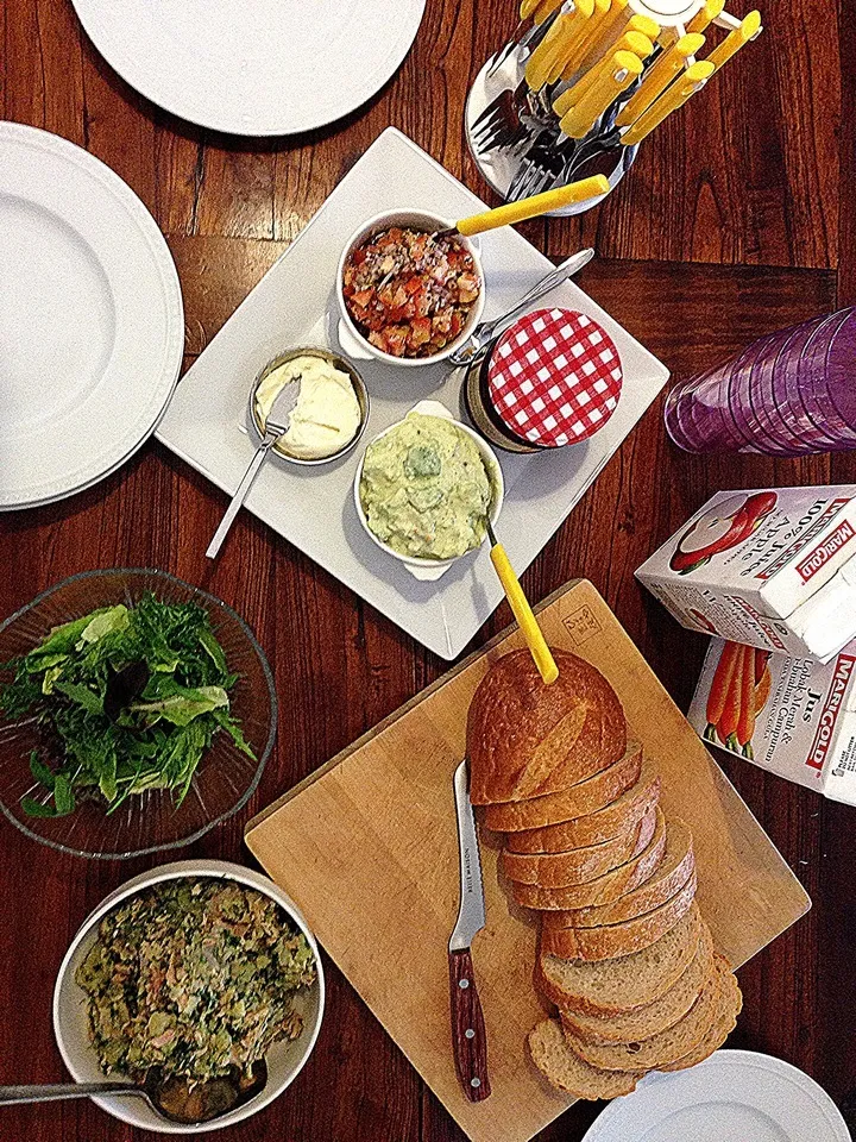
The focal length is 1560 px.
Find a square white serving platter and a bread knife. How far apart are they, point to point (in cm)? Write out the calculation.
Square white serving platter: pixel (392, 395), depth: about 119.8 cm
Bread knife: pixel (463, 959), depth: about 120.7 cm
Offset across the image: about 43.9 cm
Depth offset = 120.7 - 119.8 = 0.9 cm
Total distance = sqrt(offset across the image^2 + depth offset^2) = sqrt(43.9^2 + 0.9^2) = 43.9 cm
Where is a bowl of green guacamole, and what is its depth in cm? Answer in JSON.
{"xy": [428, 489], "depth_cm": 112.8}
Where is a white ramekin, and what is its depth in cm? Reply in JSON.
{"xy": [492, 472], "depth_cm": 116.5}
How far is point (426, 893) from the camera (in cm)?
121.4
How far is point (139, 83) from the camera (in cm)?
114.4
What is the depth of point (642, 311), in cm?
124.2
